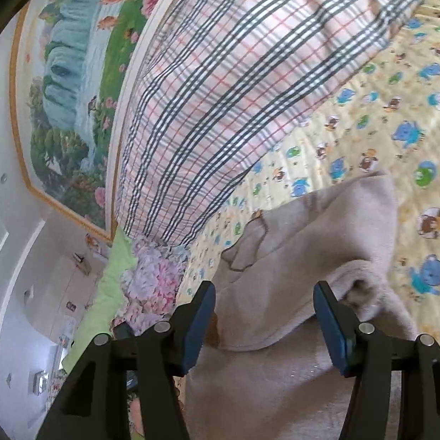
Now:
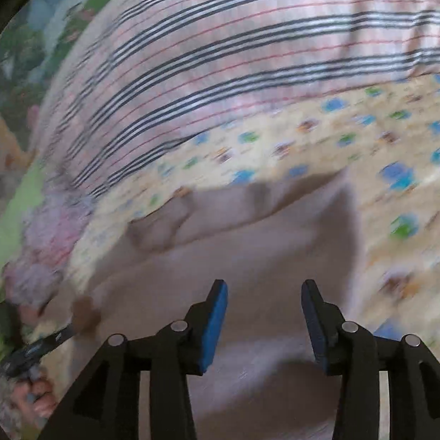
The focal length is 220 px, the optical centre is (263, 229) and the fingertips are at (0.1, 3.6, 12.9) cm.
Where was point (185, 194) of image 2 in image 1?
[260, 214]
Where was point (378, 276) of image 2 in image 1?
[414, 225]
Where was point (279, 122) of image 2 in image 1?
[312, 129]
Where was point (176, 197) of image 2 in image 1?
[253, 220]
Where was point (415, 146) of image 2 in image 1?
[415, 99]
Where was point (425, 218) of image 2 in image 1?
out of view
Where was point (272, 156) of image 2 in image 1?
[317, 158]
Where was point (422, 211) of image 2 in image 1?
[436, 151]
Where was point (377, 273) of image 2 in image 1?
[412, 222]
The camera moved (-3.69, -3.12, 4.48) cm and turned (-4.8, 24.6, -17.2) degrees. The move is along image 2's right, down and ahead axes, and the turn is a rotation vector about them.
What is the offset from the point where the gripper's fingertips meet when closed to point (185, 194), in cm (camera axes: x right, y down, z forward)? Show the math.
Same point in image 1: (260, 214)
Lens distortion: too large to triangulate
Estimated depth ~ 31.0 cm
Right of the camera ~ -11.6 cm
Down from the camera ~ -5.3 cm
Offset = (right, down, depth) - fingertips = (-11.6, -5.3, 31.0) - (0.1, 3.6, 12.9) = (-11.7, -8.9, 18.1) cm
Would closing now pinch that exact spot? no
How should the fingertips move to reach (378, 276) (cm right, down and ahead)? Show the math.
Same point in image 1: (414, 225)
Lens distortion: too large to triangulate
Estimated depth ~ 15.4 cm
Right of the camera ~ 9.1 cm
Down from the camera ~ 3.7 cm
Offset = (right, down, depth) - fingertips = (9.1, 3.7, 15.4) - (0.1, 3.6, 12.9) = (9.0, 0.1, 2.5) cm
Would closing now pinch that exact spot? no
